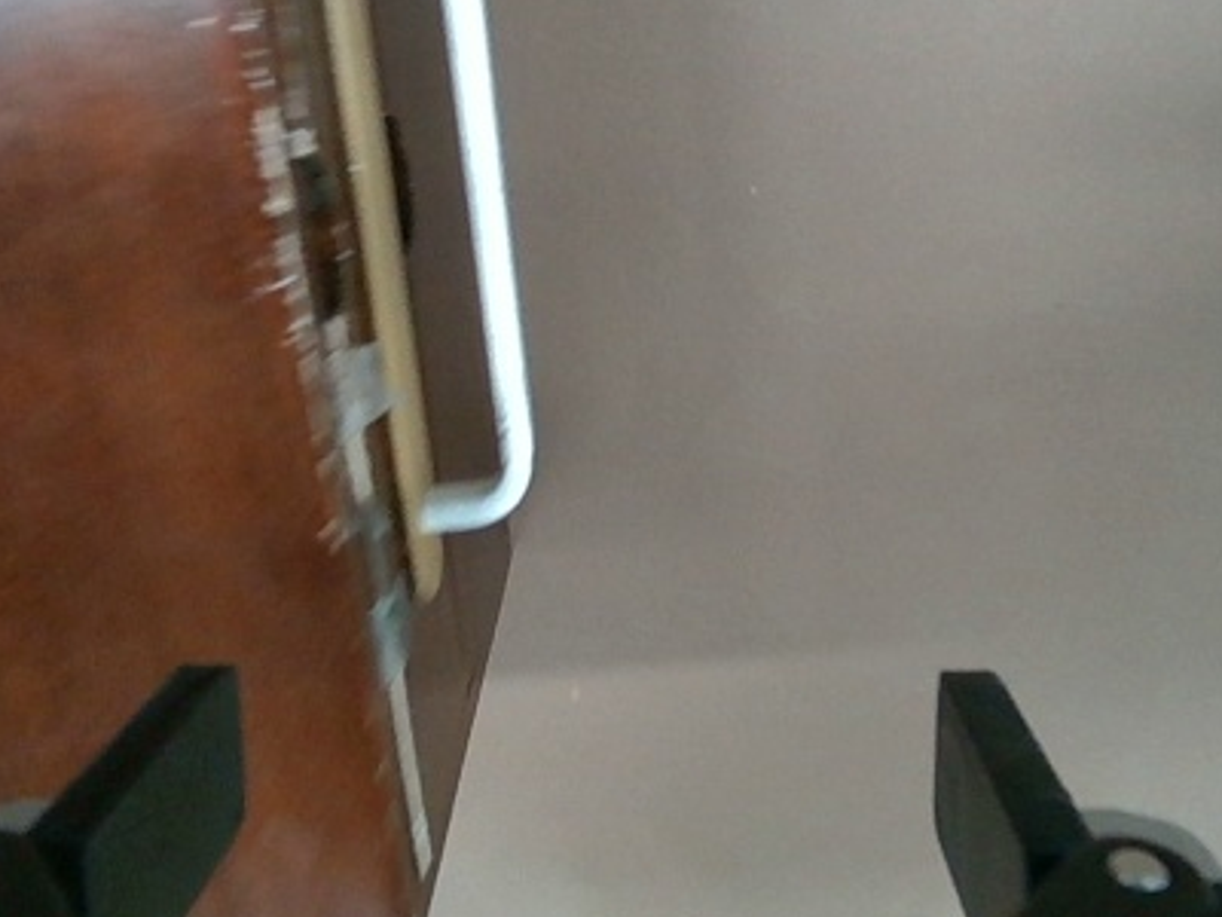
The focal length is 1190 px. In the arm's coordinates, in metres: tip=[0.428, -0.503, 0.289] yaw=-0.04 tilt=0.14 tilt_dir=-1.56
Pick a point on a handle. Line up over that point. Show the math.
Handle: at (478, 187)
Going straight down, the gripper lands at: (630, 269)
Offset right in the image ≈ -0.032 m
Offset up in the image ≈ 0.056 m
Image right, in the arm's axes = (cos(yaw), sin(yaw)) = (cos(-0.04), sin(-0.04)) = (0.999, -0.040)
Image up, in the arm's axes = (-sin(yaw), cos(yaw)) = (0.040, 0.999)
Move = offset right × image right + offset up × image up = -0.032 × (0.999, -0.040) + 0.056 × (0.040, 0.999) = (-0.030, 0.057) m
Goal = tip + move = (0.428, -0.503) + (-0.030, 0.057) = (0.398, -0.446) m
Distance to move = √((-0.030)² + 0.057²) = 0.064 m
Already lined up (within 0.02 m)? 0.064 ≥ 0.02, so no
